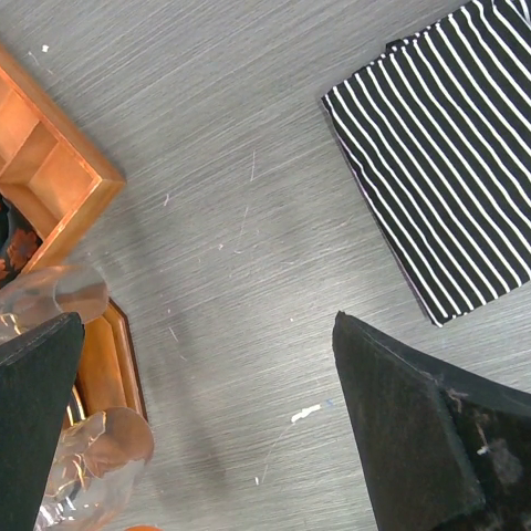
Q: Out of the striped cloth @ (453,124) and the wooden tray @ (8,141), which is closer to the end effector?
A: Looks like the striped cloth.
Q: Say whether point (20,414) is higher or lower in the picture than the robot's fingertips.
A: Point (20,414) is lower in the picture.
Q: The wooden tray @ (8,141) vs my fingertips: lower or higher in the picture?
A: In the picture, the wooden tray @ (8,141) appears higher than the fingertips.
